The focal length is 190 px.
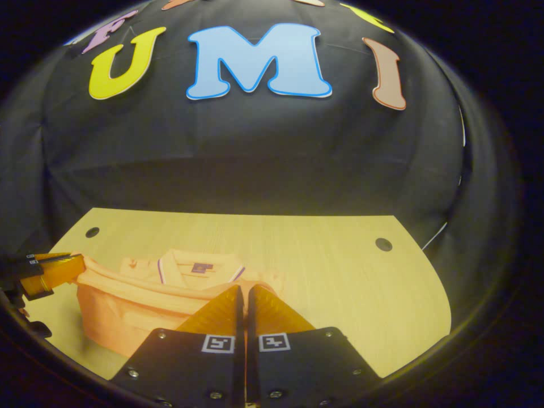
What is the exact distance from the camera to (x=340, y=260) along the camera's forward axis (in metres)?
0.366

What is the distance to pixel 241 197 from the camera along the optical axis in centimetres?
48.2

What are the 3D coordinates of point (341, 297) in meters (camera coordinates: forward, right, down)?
(0.278, 0.138, 0.192)

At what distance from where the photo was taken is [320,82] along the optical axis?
34.3cm

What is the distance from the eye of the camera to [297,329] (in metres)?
0.075

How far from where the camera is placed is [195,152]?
0.408 metres

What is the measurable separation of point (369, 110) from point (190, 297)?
0.585 metres

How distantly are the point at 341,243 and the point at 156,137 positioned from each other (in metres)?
0.565

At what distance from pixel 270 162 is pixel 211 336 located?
1.404ft

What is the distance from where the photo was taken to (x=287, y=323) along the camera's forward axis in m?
0.082

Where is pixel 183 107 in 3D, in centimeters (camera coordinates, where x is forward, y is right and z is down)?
(35.1, -20.6, -27.5)

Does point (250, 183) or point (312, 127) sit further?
point (250, 183)

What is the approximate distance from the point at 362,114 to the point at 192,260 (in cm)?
57.7

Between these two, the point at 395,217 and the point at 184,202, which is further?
the point at 395,217

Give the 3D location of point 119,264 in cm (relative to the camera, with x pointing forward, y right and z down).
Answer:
(26.9, -32.4, 15.1)

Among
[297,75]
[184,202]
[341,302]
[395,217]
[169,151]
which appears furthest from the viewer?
[395,217]

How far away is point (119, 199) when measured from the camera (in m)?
0.448

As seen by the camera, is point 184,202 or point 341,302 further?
point 184,202

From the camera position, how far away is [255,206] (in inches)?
19.64

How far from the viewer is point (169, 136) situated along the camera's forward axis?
1.249 ft

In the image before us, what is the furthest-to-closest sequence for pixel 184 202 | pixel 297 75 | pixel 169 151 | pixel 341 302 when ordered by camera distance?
pixel 184 202 > pixel 169 151 > pixel 297 75 > pixel 341 302

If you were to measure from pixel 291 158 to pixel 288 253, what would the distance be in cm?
25.6

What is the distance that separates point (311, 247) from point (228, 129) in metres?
0.368
